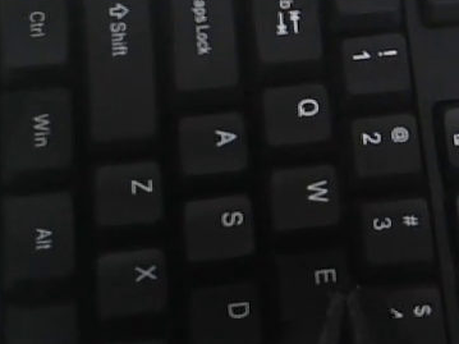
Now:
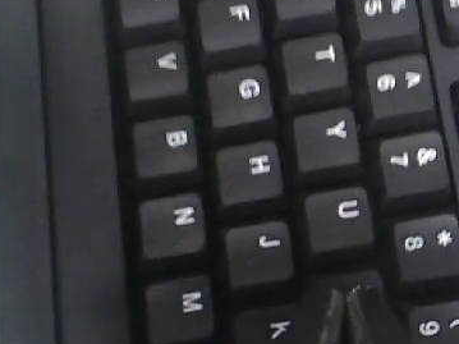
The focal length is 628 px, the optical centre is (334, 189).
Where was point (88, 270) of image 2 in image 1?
out of view
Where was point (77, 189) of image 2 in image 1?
out of view
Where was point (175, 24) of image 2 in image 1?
out of view
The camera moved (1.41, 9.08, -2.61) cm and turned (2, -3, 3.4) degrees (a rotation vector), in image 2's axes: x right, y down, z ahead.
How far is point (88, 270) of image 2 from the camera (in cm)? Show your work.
In image 1: out of view, so can't triangulate
Estimated depth ≈ 14.4 cm
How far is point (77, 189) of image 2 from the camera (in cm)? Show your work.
In image 1: out of view, so can't triangulate
Estimated depth ≈ 14.8 cm
